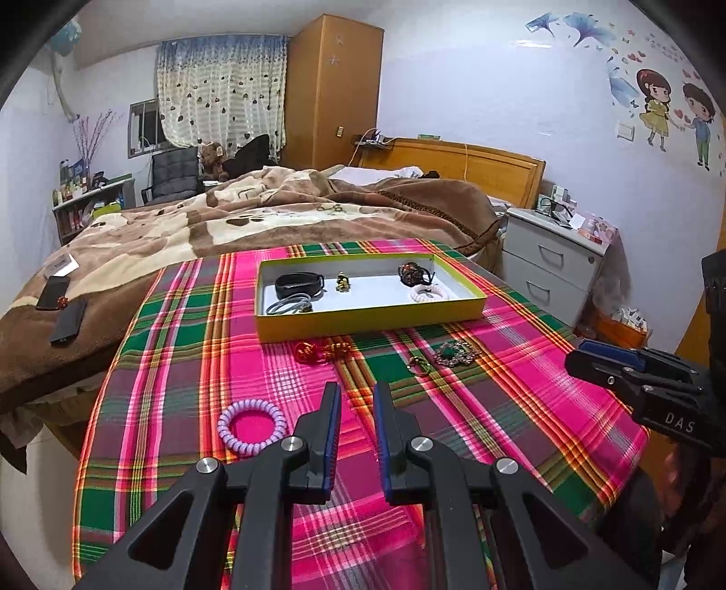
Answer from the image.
> How far away does point (467, 201) sit from the point where this was shot?
0.938 m
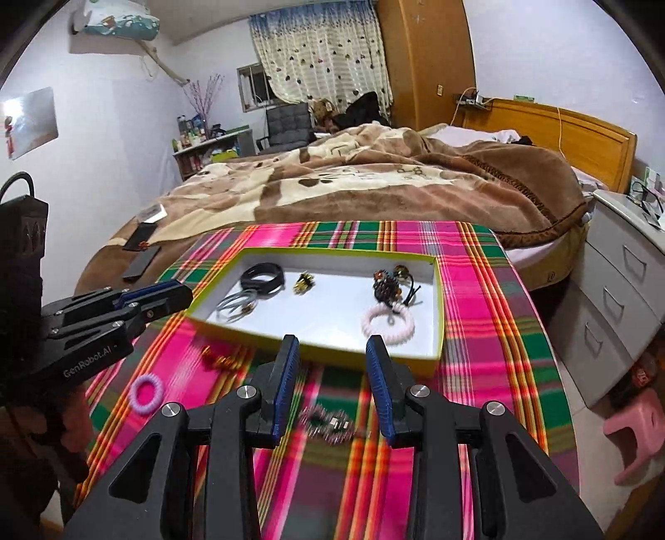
> How far away does point (299, 312) sit from the point where this was shot?
0.298 m
